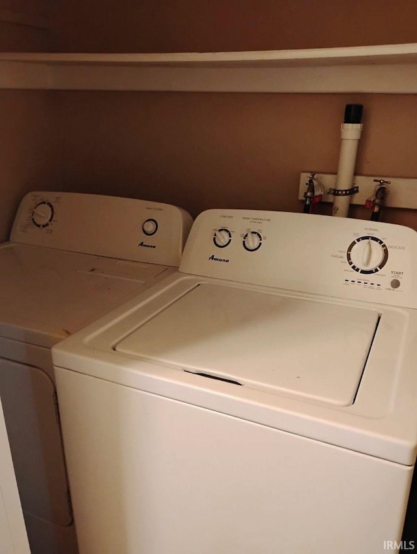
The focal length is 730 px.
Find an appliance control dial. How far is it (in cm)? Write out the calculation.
Position in the image: (367, 255)
Edge pixels: (347, 258), (388, 251)
Apparent span = √((388 − 347)² + (258 − 251)²) = 42 px
True span ≈ 10.5 cm
Distance = focal length × true span ÷ apparent span = 730 × 10.5 ÷ 42 = 182.5 cm
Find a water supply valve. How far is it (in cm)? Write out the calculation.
Position in the image: (377, 199)
Edge pixels: (371, 220), (382, 178)
Apparent span = √((382 − 371)² + (220 − 178)²) = 43 px
True span ≈ 12.2 cm
Distance = focal length × true span ÷ apparent span = 730 × 12.2 ÷ 43 = 207.1 cm
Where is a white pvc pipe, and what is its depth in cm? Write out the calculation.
Position in the image: (346, 166)
Edge pixels: (339, 216), (352, 123)
Apparent span = √((352 − 339)² + (216 − 123)²) = 94 px
True span ≈ 26.4 cm
Distance = focal length × true span ÷ apparent span = 730 × 26.4 ÷ 94 = 205.0 cm
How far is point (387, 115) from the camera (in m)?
2.040
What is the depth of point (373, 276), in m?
1.873
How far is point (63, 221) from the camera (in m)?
2.306
